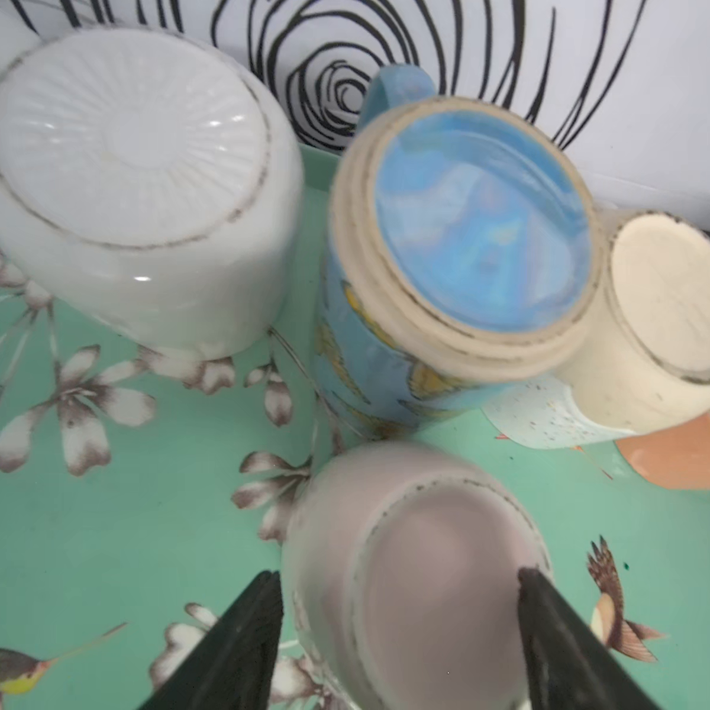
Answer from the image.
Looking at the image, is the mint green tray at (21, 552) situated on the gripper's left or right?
Left.
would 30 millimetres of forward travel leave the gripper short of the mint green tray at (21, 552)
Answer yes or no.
Yes.
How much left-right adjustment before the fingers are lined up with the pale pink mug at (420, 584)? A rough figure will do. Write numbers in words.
Right: five millimetres.
